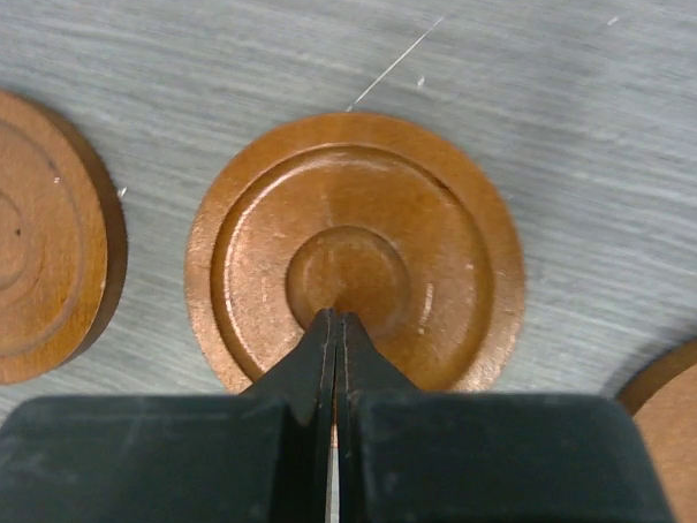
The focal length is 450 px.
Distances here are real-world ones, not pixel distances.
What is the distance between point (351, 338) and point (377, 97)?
0.08m

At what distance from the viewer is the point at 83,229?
153mm

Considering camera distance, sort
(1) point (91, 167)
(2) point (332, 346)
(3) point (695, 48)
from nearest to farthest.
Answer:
(2) point (332, 346) → (3) point (695, 48) → (1) point (91, 167)

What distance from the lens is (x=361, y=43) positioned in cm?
14.2

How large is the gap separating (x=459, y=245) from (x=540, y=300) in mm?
34

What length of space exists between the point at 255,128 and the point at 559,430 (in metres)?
0.14

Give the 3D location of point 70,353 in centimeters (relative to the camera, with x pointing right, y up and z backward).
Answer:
(-10.1, -3.3, -16.1)

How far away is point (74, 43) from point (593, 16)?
16.9cm

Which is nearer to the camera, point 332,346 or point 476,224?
point 332,346

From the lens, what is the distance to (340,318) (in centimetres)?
13.6

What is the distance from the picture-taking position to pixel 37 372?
0.16 metres

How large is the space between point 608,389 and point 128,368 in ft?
0.56

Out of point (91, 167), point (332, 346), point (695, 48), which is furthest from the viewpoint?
point (91, 167)

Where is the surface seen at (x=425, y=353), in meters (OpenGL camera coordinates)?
(0.025, -0.029, -0.144)

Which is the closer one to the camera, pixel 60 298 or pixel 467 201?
pixel 467 201

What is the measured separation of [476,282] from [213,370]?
0.09m

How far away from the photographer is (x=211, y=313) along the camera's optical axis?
0.15m

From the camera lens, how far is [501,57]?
0.451 ft

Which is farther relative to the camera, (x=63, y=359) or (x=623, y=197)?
(x=63, y=359)

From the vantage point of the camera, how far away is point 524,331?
14.8cm

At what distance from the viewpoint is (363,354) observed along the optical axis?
0.336 ft

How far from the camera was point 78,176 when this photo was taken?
15.0 centimetres

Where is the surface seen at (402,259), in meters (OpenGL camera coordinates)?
(0.017, 0.001, -0.142)
